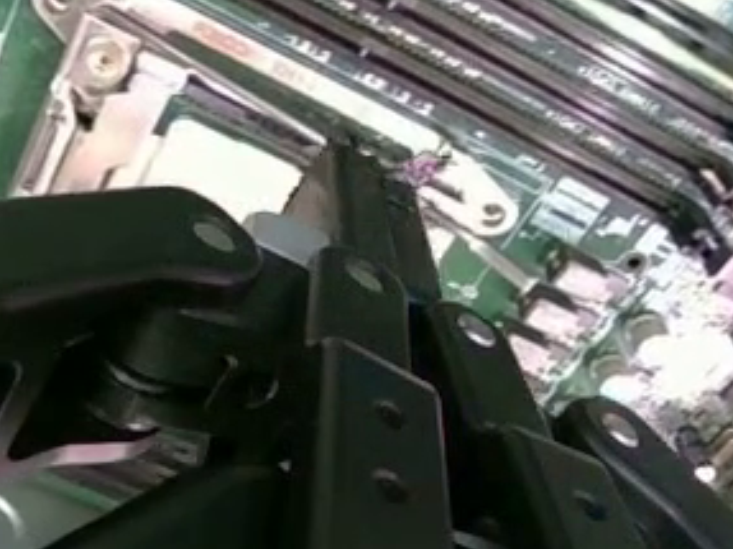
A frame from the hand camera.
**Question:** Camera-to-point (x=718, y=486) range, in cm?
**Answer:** 24.8 cm.

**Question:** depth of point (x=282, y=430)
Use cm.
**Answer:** 9.5 cm.

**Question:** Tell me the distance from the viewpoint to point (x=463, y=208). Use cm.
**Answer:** 20.6 cm.

